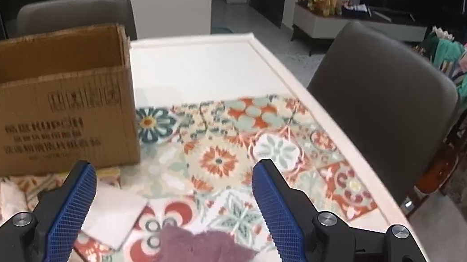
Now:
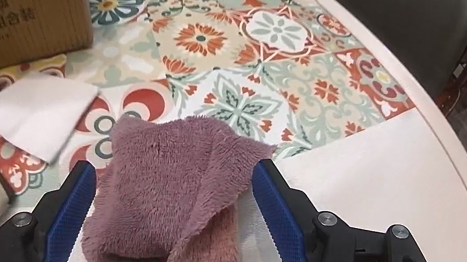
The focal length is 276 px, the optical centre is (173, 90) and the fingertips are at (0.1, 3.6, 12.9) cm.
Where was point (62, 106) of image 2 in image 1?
[122, 213]
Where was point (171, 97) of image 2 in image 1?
[197, 208]
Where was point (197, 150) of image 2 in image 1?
[213, 251]
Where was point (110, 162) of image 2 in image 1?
[158, 251]
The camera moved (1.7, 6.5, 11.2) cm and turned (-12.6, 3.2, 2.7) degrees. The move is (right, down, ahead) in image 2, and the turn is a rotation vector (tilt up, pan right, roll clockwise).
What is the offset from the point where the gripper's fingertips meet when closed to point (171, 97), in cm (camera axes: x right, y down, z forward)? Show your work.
Match in image 1: (197, 208)
Lens distortion: too large to triangulate
Depth: about 22.1 cm
Right of the camera = (x - centre x) * depth / focal length = (171 - 173) * 22.1 / 276 = -0.2 cm
Down from the camera = (y - centre y) * depth / focal length = (97 - 90) * 22.1 / 276 = 0.6 cm
From the fingertips = (right, down, depth) - fingertips = (-0.2, 0.6, 22.1) - (0.1, 3.6, 12.9) = (-0.3, -3.0, 9.2) cm
Between the fingers? no
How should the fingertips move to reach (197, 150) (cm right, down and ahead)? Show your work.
Match in image 1: (213, 251)
Lens distortion: too large to triangulate
Depth: about 14.1 cm
Right of the camera = (x - centre x) * depth / focal length = (197 - 173) * 14.1 / 276 = 1.2 cm
Down from the camera = (y - centre y) * depth / focal length = (150 - 90) * 14.1 / 276 = 3.1 cm
From the fingertips = (right, down, depth) - fingertips = (1.2, 3.1, 14.1) - (0.1, 3.6, 12.9) = (1.1, -0.5, 1.2) cm
Between the fingers? maybe
